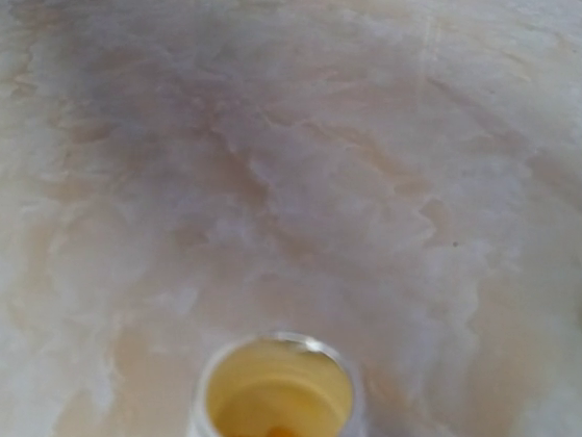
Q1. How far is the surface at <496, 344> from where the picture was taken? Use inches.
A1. 5.3

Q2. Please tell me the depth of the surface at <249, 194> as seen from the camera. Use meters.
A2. 0.180

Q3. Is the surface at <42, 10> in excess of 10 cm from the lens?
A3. Yes

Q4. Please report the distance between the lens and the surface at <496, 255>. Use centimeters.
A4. 16.0

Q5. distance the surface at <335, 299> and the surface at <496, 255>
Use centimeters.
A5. 5.5

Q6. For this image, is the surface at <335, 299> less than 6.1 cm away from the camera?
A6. No

